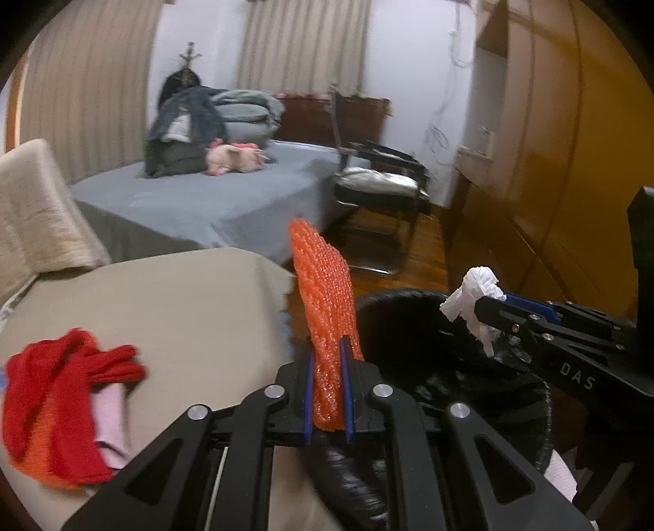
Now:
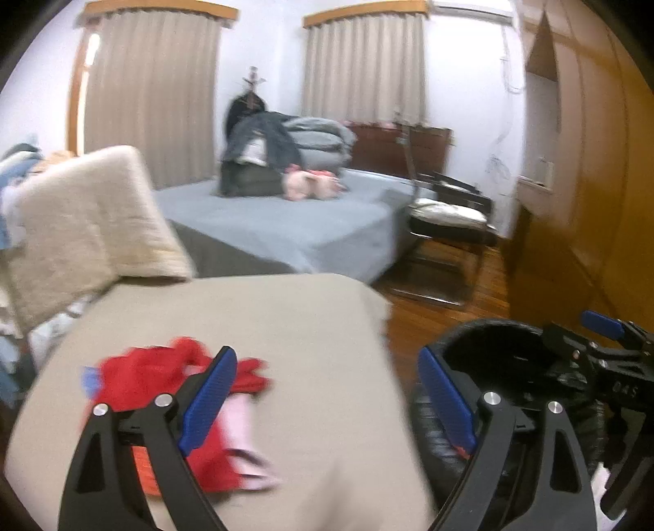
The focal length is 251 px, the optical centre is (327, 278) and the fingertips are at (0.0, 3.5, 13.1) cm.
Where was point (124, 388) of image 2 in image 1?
[17, 383]
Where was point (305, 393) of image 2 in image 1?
[180, 379]
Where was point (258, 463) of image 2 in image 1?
[123, 456]
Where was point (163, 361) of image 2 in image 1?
[47, 354]
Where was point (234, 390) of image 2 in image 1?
[105, 380]
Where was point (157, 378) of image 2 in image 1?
[41, 371]
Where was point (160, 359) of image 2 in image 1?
[44, 352]
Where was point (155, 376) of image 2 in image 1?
[40, 370]
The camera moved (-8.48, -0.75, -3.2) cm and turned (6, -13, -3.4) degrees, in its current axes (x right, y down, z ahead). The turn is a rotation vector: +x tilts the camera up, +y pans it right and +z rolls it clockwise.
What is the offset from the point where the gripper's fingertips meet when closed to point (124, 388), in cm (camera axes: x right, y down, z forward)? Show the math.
Same point in image 1: (17, 383)
Lens distortion: too large to triangulate
Depth ≈ 14.6 cm
Right of the camera ≈ -17.4 cm
Down from the camera ≈ 9.4 cm
From the fingertips = (right, down, depth) − fingertips = (-17.4, 9.4, 14.6) − (0.0, 3.5, 13.1) = (-17.4, 5.9, 1.5) cm
Is that point where the fingertips would close? no
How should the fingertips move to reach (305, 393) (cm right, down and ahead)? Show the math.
Same point in image 1: (180, 379)
Lens distortion: too large to triangulate
Depth ≈ 26.6 cm
Right of the camera ≈ -2.5 cm
Down from the camera ≈ 13.1 cm
From the fingertips = (right, down, depth) − fingertips = (-2.5, 13.1, 26.6) − (0.0, 3.5, 13.1) = (-2.5, 9.6, 13.5) cm
Is that point where the fingertips would close? no
